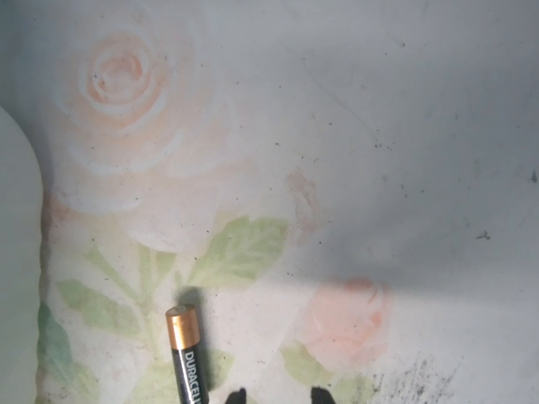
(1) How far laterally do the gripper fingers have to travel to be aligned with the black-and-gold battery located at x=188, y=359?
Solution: left by 1.5 in
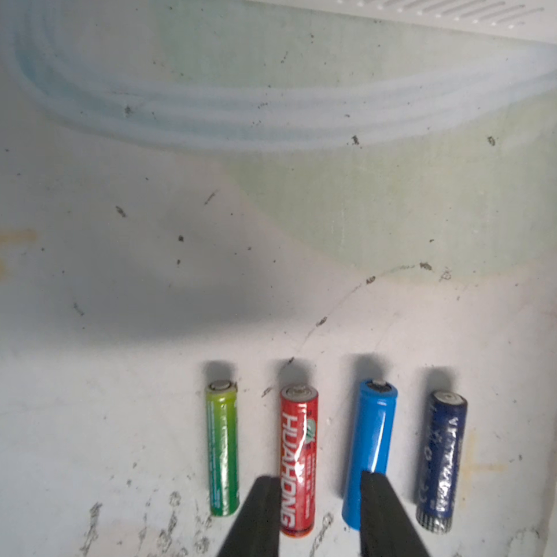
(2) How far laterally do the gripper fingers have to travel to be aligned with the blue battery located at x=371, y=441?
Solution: right by 0.7 in
